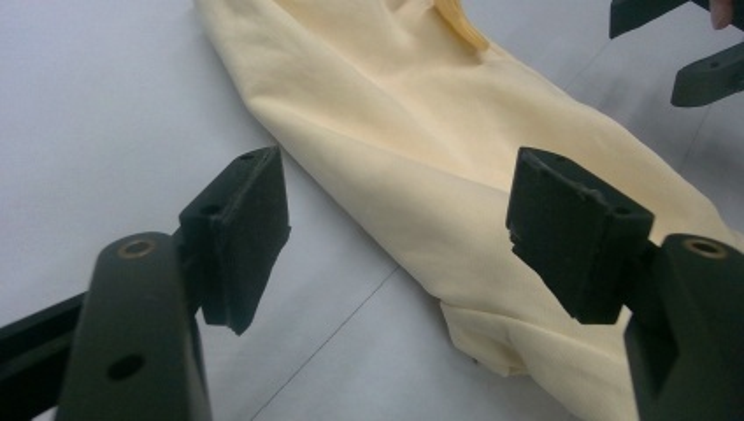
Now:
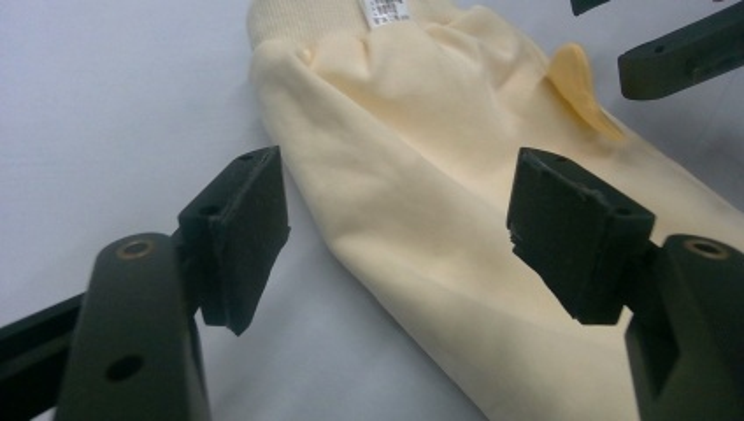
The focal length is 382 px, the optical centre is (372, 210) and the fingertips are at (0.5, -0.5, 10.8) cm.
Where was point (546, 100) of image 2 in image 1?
[434, 23]
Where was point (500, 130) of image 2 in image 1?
[397, 43]
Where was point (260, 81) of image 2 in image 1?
out of view
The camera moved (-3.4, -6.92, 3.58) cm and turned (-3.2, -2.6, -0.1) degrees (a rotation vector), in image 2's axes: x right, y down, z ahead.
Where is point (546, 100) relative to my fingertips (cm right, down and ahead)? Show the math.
In image 1: (434, 23)
Lens distortion: small
Without the rotation = (434, 23) rotated by (3.2, 2.6, 0.1) degrees = (454, -6)
Parallax in y = -6 - 100 = -106 px
Pixels from centre = -6 - 210 = -216 px
Depth = (focal length * move down - pixels from centre * move ahead) / parallax = (382 * (-6.92) - (-216) * 3.58) / (-106) = (-2643.44 - (-773.28)) / (-106) = -1870.16 / (-106) = 17.6 cm
Right of the camera = (x - centre x) * depth / focal length = (546 - 372) * 17.6 / 382 = 8.0 cm
Down from the camera = (y - centre y) * depth / focal length = (100 - 210) * 17.6 / 382 = -5.1 cm
Offset = (right, down, depth) - fingertips = (8.0, -5.1, 17.6) - (0.5, -0.5, 10.8) = (7.5, -4.6, 6.8) cm
Would closing now pinch that exact spot? no
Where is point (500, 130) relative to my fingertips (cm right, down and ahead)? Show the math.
In image 1: (397, 43)
Lens distortion: small
Without the rotation = (397, 43) rotated by (3.2, 2.6, 0.1) degrees = (416, 16)
Parallax in y = 16 - 130 = -114 px
Pixels from centre = 16 - 210 = -194 px
Depth = (focal length * move down - pixels from centre * move ahead) / parallax = (382 * (-6.92) - (-194) * 3.58) / (-114) = (-2643.44 - (-694.52)) / (-114) = -1948.92 / (-114) = 17.1 cm
Right of the camera = (x - centre x) * depth / focal length = (500 - 372) * 17.1 / 382 = 5.7 cm
Down from the camera = (y - centre y) * depth / focal length = (130 - 210) * 17.1 / 382 = -3.6 cm
Offset = (right, down, depth) - fingertips = (5.7, -3.6, 17.1) - (0.5, -0.5, 10.8) = (5.2, -3.1, 6.3) cm
Would closing now pinch that exact spot? no
